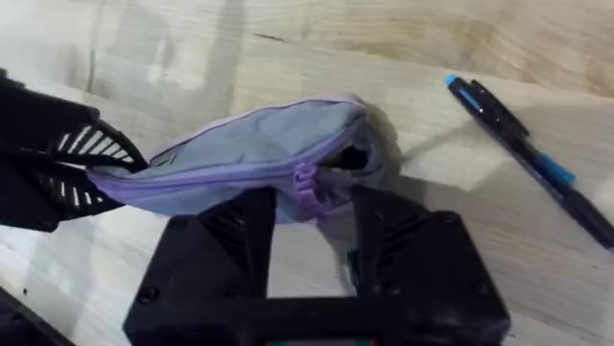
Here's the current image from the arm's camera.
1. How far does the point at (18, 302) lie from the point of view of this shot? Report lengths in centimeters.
45.2 centimeters
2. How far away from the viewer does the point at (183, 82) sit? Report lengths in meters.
0.323 meters
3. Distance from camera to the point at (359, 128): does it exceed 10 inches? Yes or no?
no
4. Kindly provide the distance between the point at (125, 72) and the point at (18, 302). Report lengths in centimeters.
34.4 centimeters
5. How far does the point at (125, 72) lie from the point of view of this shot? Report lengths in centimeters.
35.5 centimeters
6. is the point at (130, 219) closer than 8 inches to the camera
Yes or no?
no
